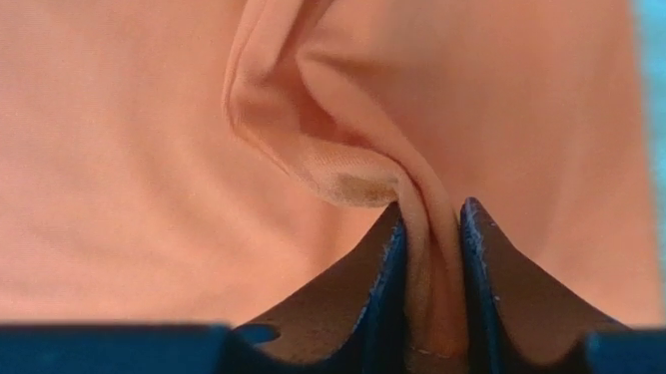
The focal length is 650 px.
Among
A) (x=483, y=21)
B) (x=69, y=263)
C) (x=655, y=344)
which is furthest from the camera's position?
(x=69, y=263)

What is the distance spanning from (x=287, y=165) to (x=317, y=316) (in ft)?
0.356

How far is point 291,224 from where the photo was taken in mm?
203

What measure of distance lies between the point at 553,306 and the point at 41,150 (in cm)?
16.0

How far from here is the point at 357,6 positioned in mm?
168

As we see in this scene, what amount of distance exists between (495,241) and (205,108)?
10.4 centimetres

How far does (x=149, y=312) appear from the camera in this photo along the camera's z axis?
0.727 ft

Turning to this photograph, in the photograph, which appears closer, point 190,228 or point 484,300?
point 484,300

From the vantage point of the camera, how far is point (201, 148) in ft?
0.631

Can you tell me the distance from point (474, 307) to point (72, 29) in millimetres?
135

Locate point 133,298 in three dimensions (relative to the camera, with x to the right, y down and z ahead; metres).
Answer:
(-0.061, 0.034, 0.219)

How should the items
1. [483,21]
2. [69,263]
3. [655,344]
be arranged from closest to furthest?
[655,344] → [483,21] → [69,263]

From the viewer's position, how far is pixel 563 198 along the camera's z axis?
192mm

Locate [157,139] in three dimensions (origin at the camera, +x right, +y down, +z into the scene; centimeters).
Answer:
(-4.8, -1.4, 19.2)

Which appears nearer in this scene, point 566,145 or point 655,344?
point 655,344

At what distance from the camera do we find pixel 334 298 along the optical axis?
3.53 inches

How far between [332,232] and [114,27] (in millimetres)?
84

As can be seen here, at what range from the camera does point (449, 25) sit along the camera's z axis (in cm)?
16.9

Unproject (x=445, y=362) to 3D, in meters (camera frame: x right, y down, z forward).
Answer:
(0.020, 0.030, 0.113)

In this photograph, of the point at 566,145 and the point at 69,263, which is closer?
the point at 566,145

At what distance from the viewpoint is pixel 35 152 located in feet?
0.644

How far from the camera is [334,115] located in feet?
0.588
